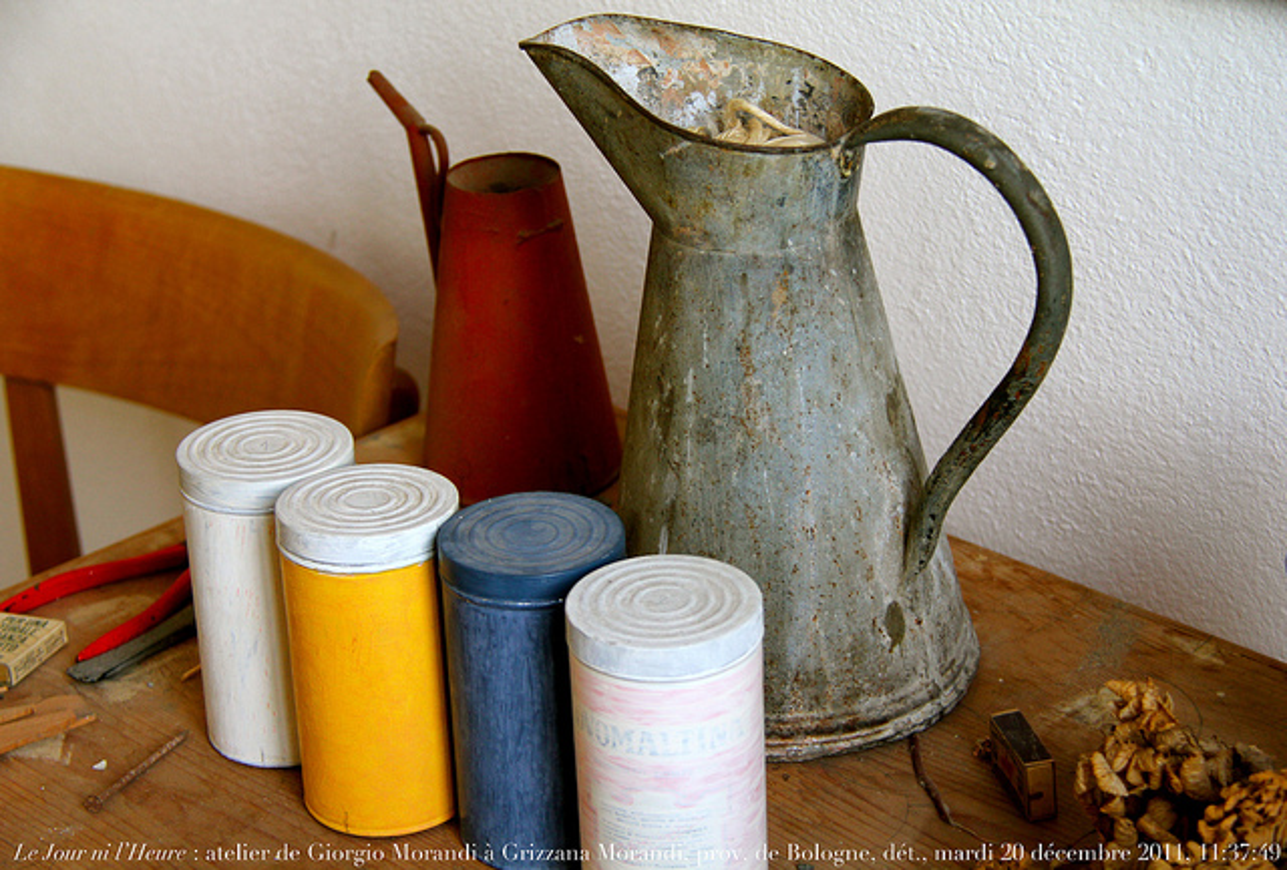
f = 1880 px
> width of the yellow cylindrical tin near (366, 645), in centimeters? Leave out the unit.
6.7
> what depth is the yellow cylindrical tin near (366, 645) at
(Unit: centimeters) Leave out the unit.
85.9
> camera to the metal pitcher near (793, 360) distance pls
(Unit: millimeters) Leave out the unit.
869
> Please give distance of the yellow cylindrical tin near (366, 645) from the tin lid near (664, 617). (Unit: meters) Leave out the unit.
0.153
